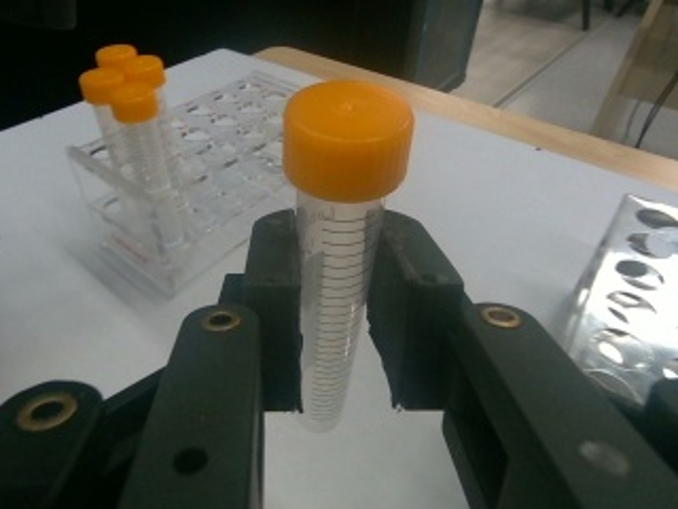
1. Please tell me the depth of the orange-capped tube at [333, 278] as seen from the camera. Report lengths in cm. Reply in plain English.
In camera coordinates, the orange-capped tube at [333, 278] has a depth of 8.8cm.
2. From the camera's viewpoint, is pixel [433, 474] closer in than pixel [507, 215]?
yep
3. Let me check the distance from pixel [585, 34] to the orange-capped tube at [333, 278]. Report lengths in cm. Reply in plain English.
Measured point to point, pixel [585, 34] and the orange-capped tube at [333, 278] are 352.2cm apart.
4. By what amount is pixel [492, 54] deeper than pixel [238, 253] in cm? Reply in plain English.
How much farther pixel [492, 54] is than pixel [238, 253] from the camera: 232.3cm.
